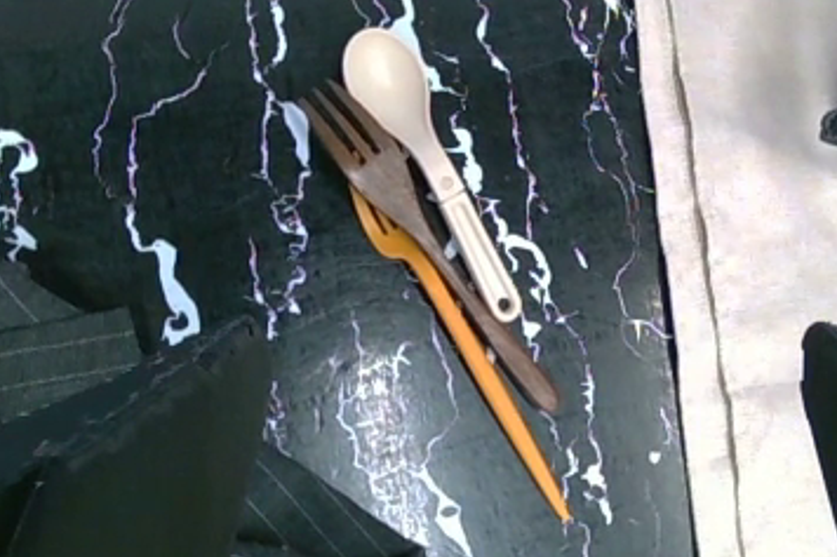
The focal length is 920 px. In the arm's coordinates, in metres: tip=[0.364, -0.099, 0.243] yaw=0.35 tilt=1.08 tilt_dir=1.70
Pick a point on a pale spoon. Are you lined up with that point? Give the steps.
Pale spoon: pixel (429, 158)
Going straight down, the gripper lands at: (314, 361)
Offset right in the image ~ 0.040 m
Offset up in the image ~ 0.083 m
Image right, in the arm's axes = (cos(yaw), sin(yaw)) = (cos(0.35), sin(0.35)) = (0.939, 0.343)
Image up, in the arm's axes = (-sin(yaw), cos(yaw)) = (-0.343, 0.939)
Move = offset right * image right + offset up * image up = 0.040 * (0.939, 0.343) + 0.083 * (-0.343, 0.939) = (0.009, 0.092) m
New position = tip + move = (0.364, -0.099) + (0.009, 0.092) = (0.373, -0.007) m
Length of the move = sqrt(0.009**2 + 0.092**2) = 0.092 m
Lined up (within 0.02 m)? 0.092 >= 0.02, so no
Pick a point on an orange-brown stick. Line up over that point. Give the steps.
Orange-brown stick: pixel (504, 414)
Going straight down, the gripper lands at: (314, 361)
Offset right in the image ~ 0.079 m
Offset up in the image ~ -0.020 m
Image right, in the arm's axes = (cos(yaw), sin(yaw)) = (cos(0.35), sin(0.35)) = (0.939, 0.343)
Image up, in the arm's axes = (-sin(yaw), cos(yaw)) = (-0.343, 0.939)
Move = offset right * image right + offset up * image up = 0.079 * (0.939, 0.343) + (-0.020) * (-0.343, 0.939) = (0.081, 0.008) m
New position = tip + move = (0.364, -0.099) + (0.081, 0.008) = (0.445, -0.091) m
Length of the move = sqrt(0.081**2 + 0.008**2) = 0.081 m
Lined up to begin with (within 0.02 m)? 0.081 >= 0.02, so no
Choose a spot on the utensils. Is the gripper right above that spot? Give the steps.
Utensils: pixel (433, 238)
Going straight down, the gripper lands at: (314, 361)
Offset right in the image ~ 0.043 m
Offset up in the image ~ 0.051 m
Image right, in the arm's axes = (cos(yaw), sin(yaw)) = (cos(0.35), sin(0.35)) = (0.939, 0.343)
Image up, in the arm's axes = (-sin(yaw), cos(yaw)) = (-0.343, 0.939)
Move = offset right * image right + offset up * image up = 0.043 * (0.939, 0.343) + 0.051 * (-0.343, 0.939) = (0.023, 0.063) m
New position = tip + move = (0.364, -0.099) + (0.023, 0.063) = (0.387, -0.036) m
Length of the move = sqrt(0.023**2 + 0.063**2) = 0.067 m
Lined up (within 0.02 m)? 0.067 >= 0.02, so no
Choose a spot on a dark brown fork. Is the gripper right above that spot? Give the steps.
Dark brown fork: pixel (363, 158)
Going straight down, the gripper lands at: (314, 361)
Offset right in the image ~ 0.012 m
Offset up in the image ~ 0.079 m
Image right, in the arm's axes = (cos(yaw), sin(yaw)) = (cos(0.35), sin(0.35)) = (0.939, 0.343)
Image up, in the arm's axes = (-sin(yaw), cos(yaw)) = (-0.343, 0.939)
Move = offset right * image right + offset up * image up = 0.012 * (0.939, 0.343) + 0.079 * (-0.343, 0.939) = (-0.016, 0.078) m
New position = tip + move = (0.364, -0.099) + (-0.016, 0.078) = (0.348, -0.021) m
Length of the move = sqrt((-0.016)**2 + 0.078**2) = 0.080 m
Lined up (within 0.02 m)? 0.080 >= 0.02, so no
